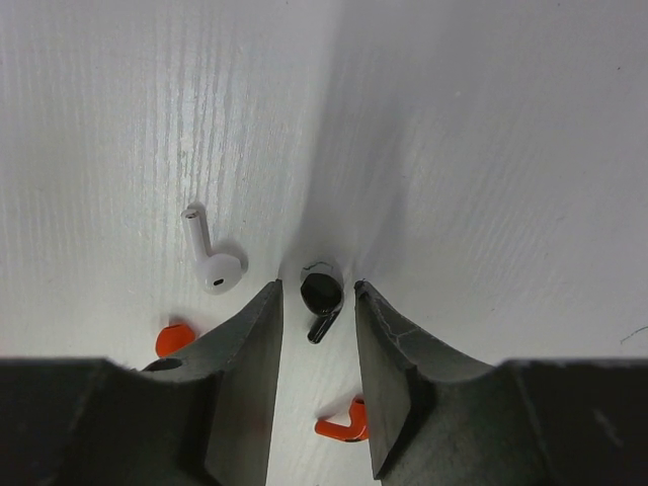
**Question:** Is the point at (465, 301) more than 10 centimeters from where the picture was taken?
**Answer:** Yes.

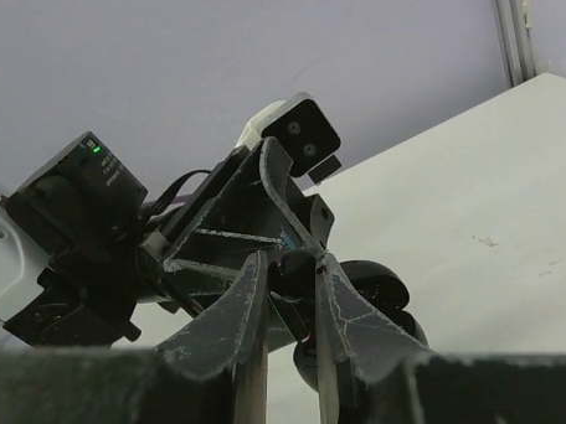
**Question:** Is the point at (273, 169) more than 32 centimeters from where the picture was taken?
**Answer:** No.

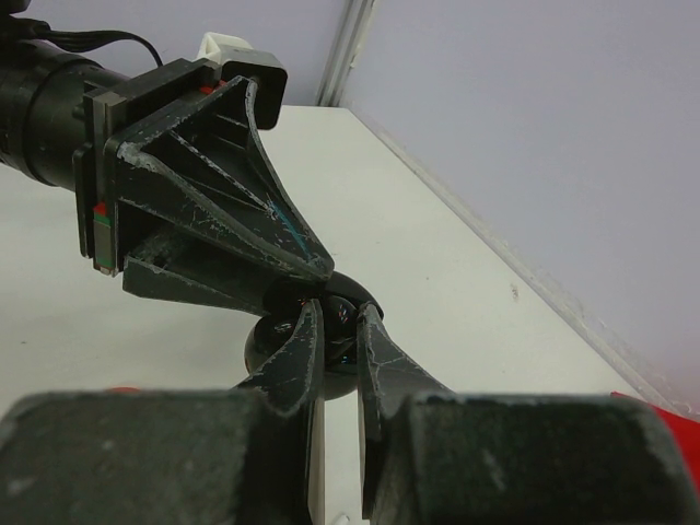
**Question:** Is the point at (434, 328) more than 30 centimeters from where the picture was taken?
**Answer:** Yes.

